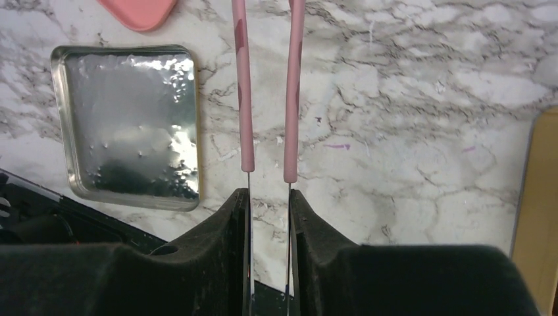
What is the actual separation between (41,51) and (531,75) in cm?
52.1

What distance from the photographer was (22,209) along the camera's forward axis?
39.8cm

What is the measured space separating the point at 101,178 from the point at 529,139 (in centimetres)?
47.1

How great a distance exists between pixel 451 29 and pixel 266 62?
17.0 centimetres

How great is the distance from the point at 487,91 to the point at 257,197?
0.25 metres

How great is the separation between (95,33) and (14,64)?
0.424 ft

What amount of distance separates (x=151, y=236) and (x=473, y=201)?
1.223ft

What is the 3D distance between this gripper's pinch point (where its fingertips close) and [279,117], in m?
0.16

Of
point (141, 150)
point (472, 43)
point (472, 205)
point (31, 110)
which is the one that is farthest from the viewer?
point (31, 110)

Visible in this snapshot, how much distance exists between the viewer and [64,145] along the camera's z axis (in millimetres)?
357

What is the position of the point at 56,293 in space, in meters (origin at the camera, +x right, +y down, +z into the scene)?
(-0.024, 0.014, 0.030)

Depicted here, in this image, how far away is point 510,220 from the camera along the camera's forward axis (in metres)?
0.28

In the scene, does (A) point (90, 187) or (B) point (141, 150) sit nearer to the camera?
(B) point (141, 150)

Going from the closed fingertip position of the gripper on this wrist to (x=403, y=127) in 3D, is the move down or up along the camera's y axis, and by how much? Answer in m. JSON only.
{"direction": "up", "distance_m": 0.050}

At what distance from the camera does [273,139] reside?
1.004 feet

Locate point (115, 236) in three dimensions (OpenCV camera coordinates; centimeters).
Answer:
(-21.9, 10.2, 37.5)

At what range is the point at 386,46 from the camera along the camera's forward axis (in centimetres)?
26.4

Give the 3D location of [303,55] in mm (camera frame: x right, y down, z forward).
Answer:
(23, -102, 280)

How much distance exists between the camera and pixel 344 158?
0.29 m

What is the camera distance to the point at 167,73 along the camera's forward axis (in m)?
0.31

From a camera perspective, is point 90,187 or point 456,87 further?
point 90,187

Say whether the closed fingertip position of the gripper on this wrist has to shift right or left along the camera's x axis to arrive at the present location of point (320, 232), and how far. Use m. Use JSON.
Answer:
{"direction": "right", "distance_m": 0.017}

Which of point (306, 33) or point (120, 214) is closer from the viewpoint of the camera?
point (306, 33)

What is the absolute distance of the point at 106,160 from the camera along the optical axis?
0.35m

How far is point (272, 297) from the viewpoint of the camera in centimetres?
34.9

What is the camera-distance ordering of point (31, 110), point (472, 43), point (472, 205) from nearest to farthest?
point (472, 43) < point (472, 205) < point (31, 110)

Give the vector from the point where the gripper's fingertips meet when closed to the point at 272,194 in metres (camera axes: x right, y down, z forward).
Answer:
(-0.004, 0.020, 0.171)
